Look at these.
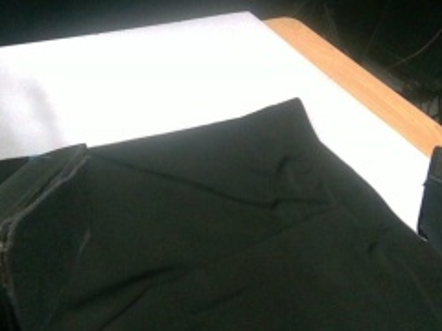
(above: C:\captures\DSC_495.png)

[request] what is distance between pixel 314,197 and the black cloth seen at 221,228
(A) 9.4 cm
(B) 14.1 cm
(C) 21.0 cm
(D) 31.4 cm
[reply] (A)
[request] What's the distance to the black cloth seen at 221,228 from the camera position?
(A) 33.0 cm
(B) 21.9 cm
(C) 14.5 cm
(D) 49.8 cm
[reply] (A)
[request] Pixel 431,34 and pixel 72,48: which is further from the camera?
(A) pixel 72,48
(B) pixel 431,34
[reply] (B)
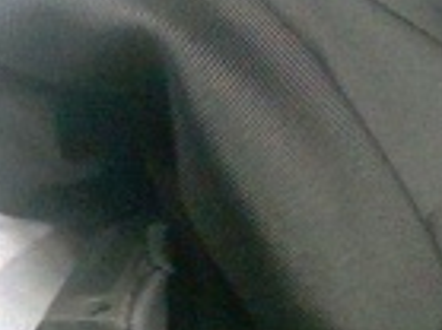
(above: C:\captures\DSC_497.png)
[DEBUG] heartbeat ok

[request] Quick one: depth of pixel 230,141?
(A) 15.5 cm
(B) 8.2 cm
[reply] (B)
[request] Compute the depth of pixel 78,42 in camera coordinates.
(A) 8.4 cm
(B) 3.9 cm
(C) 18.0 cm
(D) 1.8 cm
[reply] (A)
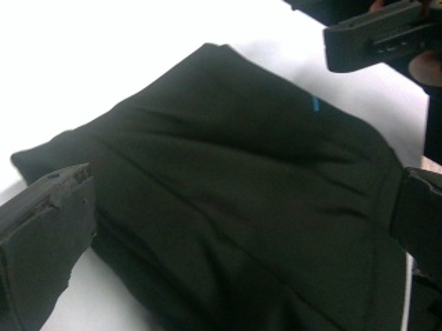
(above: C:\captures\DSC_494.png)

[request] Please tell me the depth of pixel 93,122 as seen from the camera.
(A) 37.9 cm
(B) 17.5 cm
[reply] (B)
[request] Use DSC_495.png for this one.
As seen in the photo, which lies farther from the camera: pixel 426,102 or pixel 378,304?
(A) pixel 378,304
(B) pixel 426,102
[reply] (B)
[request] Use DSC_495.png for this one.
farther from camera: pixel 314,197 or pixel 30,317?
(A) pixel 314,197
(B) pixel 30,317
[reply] (A)
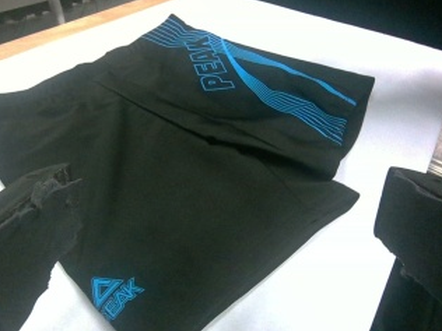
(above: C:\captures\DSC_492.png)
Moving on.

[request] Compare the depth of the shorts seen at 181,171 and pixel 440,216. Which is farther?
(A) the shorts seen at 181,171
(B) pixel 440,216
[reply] (A)
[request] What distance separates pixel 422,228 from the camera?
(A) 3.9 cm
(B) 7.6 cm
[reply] (B)
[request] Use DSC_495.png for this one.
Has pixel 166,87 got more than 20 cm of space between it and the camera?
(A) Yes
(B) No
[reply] (A)
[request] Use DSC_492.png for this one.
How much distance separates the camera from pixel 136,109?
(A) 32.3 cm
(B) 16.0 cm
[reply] (A)
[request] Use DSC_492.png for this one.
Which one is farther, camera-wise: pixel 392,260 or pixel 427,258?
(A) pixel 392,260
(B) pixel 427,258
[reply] (A)
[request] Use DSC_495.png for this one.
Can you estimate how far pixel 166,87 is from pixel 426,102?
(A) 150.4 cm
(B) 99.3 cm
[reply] (A)
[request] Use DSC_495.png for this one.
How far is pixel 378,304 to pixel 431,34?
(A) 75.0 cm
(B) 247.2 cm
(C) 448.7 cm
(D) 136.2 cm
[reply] (D)
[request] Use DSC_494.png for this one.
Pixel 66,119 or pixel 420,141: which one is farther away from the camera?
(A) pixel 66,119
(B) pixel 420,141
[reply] (B)
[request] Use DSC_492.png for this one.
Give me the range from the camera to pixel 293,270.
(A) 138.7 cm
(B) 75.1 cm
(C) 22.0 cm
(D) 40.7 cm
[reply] (C)
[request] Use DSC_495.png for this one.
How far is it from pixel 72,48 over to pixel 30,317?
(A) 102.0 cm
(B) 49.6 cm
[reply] (B)
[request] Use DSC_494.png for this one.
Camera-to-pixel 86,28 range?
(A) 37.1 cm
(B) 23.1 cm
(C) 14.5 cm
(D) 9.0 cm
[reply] (B)
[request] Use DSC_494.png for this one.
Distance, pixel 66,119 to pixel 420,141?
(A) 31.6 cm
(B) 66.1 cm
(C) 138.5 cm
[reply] (A)
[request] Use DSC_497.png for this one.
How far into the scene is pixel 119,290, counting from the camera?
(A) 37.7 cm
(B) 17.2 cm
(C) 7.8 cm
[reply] (C)
